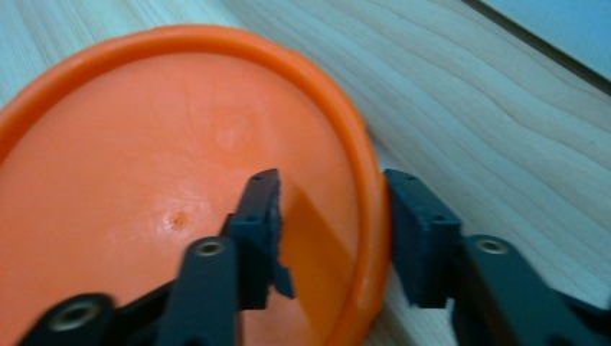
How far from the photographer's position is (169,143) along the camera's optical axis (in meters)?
0.11

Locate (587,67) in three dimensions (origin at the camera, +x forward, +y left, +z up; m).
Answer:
(0.123, -0.111, 0.042)

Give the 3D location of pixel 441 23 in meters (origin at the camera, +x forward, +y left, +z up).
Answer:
(0.140, -0.061, 0.067)

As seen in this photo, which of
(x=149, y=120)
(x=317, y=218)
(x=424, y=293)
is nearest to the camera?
(x=424, y=293)

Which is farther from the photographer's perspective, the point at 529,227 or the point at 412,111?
the point at 412,111

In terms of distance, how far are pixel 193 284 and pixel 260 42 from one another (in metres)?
0.09

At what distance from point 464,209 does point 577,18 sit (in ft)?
0.30

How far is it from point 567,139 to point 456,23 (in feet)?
0.22

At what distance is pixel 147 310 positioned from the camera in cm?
6.1

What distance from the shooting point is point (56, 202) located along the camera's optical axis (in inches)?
4.17

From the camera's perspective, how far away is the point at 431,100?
12.6 centimetres

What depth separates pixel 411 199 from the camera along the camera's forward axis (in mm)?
77

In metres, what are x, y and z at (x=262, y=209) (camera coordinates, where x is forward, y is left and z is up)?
(0.073, 0.010, -0.009)

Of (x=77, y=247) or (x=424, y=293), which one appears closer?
(x=424, y=293)

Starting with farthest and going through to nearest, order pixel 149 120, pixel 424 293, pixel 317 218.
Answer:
pixel 149 120 → pixel 317 218 → pixel 424 293

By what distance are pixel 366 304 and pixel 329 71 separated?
0.10 m

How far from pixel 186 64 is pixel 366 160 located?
0.08 m

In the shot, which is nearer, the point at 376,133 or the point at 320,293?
the point at 320,293

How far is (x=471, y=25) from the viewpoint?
0.451ft

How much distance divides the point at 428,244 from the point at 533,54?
111mm

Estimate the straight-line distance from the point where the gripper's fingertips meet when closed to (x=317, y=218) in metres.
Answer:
0.02

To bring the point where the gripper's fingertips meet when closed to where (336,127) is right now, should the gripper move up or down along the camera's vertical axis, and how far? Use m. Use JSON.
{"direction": "up", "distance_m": 0.021}

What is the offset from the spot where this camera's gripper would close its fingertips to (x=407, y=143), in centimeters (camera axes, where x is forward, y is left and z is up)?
(0.8, -3.0, 1.8)

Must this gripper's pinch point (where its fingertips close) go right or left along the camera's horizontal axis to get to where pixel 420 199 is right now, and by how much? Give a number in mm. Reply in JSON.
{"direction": "right", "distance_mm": 19}

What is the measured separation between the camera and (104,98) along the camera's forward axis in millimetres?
122

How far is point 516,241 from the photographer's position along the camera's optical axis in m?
0.10

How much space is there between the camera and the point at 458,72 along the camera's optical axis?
0.424 feet
